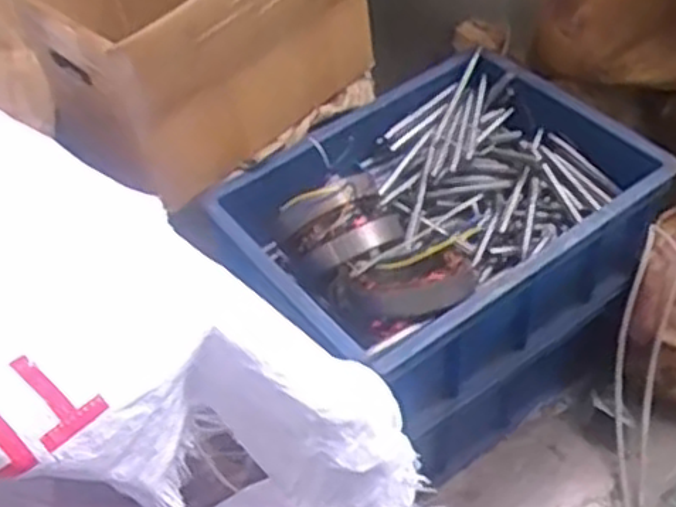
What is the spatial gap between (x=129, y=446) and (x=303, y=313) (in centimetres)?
31.0

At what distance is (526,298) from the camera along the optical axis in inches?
34.30

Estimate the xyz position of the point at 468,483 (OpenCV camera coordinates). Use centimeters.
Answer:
(15.2, 26.8, 104.2)

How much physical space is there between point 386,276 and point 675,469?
1.366ft

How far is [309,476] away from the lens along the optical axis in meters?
0.637

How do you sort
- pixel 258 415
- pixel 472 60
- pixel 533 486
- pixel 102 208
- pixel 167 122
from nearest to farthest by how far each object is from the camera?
pixel 258 415
pixel 102 208
pixel 167 122
pixel 533 486
pixel 472 60

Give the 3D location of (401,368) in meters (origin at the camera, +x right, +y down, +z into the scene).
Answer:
(0.056, 0.102, 0.789)

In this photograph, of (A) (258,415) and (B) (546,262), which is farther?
(B) (546,262)

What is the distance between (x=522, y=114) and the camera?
3.453 ft

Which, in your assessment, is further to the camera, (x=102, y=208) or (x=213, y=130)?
(x=213, y=130)

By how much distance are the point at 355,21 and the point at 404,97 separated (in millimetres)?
104

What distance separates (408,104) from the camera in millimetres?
1045

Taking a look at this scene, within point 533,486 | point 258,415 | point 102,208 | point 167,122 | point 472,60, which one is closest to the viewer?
point 258,415

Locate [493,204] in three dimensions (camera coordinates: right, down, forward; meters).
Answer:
(0.171, -0.054, 0.991)

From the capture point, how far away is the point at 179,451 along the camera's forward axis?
1.937ft

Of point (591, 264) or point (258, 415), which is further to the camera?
point (591, 264)

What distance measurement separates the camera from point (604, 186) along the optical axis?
0.982 metres

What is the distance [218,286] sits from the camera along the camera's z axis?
0.759 m

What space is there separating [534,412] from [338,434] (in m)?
0.495

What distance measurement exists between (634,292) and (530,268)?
0.202 meters

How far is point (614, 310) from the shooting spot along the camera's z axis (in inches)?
40.50

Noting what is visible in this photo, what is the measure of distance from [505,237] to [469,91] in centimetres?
19.9

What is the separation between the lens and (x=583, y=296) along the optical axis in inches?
38.30
